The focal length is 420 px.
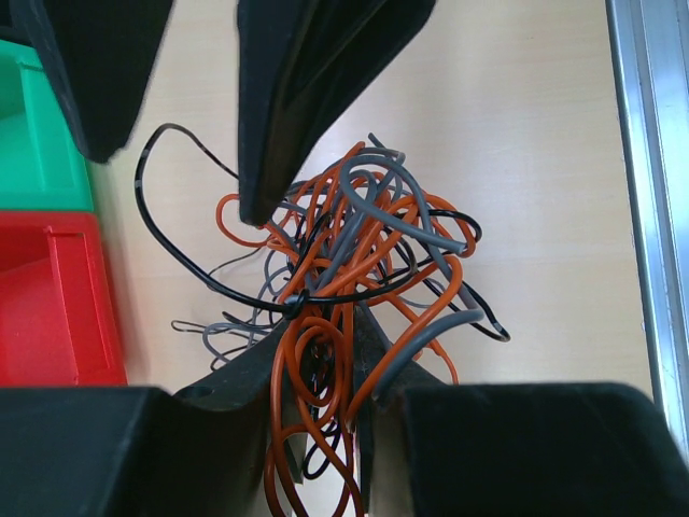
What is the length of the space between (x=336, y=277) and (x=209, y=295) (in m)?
0.199

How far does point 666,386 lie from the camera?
0.826ft

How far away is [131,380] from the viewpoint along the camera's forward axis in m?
0.290

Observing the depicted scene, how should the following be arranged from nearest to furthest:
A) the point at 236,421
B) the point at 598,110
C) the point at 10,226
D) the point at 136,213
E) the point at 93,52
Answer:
the point at 236,421
the point at 93,52
the point at 10,226
the point at 598,110
the point at 136,213

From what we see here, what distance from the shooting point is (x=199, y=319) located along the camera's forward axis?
0.954 feet

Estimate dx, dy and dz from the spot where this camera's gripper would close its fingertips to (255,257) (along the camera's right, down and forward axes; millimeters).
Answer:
(-58, -21, 143)

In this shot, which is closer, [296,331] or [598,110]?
[296,331]

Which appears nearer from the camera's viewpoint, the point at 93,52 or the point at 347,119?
the point at 93,52

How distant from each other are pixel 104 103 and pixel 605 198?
0.927 ft

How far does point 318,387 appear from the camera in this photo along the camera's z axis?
0.358 ft

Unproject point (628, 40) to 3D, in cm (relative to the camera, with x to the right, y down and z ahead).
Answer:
(19.0, -15.2, 28.3)

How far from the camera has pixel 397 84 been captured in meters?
0.299

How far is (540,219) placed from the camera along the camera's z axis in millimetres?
275

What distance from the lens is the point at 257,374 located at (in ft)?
0.277

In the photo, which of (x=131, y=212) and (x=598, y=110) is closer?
(x=598, y=110)

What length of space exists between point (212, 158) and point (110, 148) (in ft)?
0.631

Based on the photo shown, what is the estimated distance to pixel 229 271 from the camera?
0.962ft

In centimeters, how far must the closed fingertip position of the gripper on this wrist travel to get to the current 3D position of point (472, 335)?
15.0

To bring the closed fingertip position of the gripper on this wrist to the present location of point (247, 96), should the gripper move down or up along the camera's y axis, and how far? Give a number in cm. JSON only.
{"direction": "up", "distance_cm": 5.1}

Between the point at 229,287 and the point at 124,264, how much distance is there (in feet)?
0.270

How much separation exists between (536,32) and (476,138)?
0.292 feet

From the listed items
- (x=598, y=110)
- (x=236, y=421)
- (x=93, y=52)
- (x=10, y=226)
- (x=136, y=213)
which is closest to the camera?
(x=236, y=421)

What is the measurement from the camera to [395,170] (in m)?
0.135

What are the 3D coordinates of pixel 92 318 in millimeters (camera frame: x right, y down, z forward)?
(-161, 34, 263)

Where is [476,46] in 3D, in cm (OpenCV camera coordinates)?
(9.1, -15.4, 29.7)

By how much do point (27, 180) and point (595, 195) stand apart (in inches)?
16.17

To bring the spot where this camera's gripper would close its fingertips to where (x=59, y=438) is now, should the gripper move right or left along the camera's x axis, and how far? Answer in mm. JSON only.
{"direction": "left", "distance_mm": 16}
